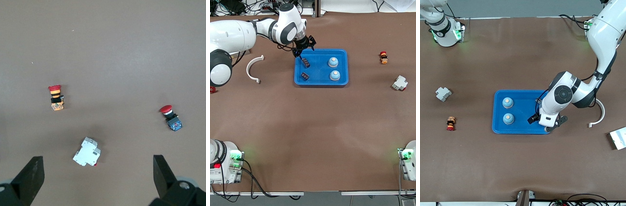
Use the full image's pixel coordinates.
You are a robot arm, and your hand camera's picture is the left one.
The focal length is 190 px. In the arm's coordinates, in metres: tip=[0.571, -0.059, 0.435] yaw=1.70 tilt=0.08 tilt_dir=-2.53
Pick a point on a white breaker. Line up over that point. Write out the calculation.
White breaker: at (86, 151)
Where the gripper would land: (111, 103)
Error right in the image ≈ -0.077 m
Error up in the image ≈ -0.144 m
Image right, in the arm's axes = (cos(yaw), sin(yaw)) = (cos(1.70), sin(1.70)) = (-0.129, 0.992)
Image up, in the arm's axes = (-sin(yaw), cos(yaw)) = (-0.992, -0.129)
Move = error right × image right + error up × image up = -0.077 × (-0.129, 0.992) + (-0.144) × (-0.992, -0.129) = (0.153, -0.058) m
Target = tip + move = (0.571, -0.059) + (0.153, -0.058) = (0.724, -0.117) m
Distance to move = √(0.153² + (-0.058)²) = 0.164 m
Lined up already (within 0.02 m)? 0.164 ≥ 0.02, so no
